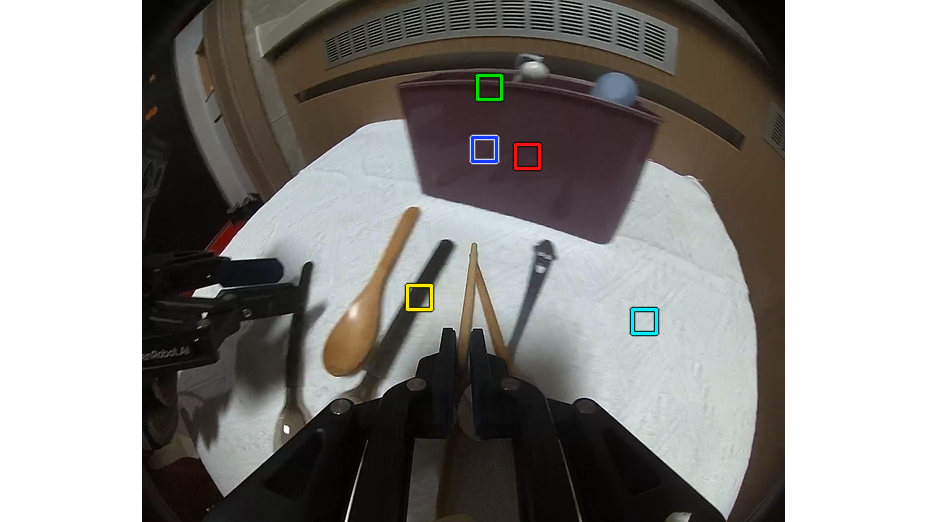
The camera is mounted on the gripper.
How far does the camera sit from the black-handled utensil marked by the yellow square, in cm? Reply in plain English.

I'd estimate 15.1 cm.

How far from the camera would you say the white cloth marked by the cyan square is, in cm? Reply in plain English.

Approximately 12.7 cm.

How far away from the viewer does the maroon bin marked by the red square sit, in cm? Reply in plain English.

About 14.5 cm from the camera.

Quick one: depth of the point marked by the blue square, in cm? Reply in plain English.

Roughly 15.6 cm.

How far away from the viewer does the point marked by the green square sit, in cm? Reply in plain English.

About 11.8 cm.

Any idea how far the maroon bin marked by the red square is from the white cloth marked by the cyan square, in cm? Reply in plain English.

Roughly 13.3 cm in a straight line.

